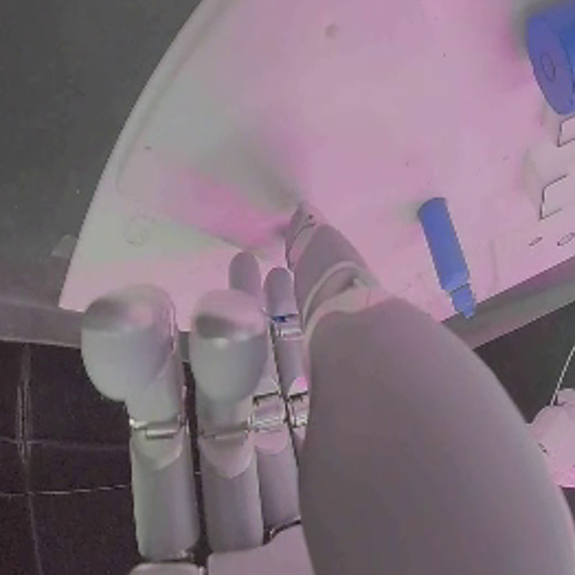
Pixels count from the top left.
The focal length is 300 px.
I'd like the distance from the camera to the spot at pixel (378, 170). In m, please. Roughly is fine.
0.14 meters
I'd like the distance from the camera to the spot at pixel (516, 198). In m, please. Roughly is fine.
0.16 meters
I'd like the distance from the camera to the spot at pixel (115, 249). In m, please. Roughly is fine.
0.16 meters
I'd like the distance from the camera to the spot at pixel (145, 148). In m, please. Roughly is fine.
0.11 meters
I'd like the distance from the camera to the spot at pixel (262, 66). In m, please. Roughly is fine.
0.09 meters
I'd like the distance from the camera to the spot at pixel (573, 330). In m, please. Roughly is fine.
0.51 meters
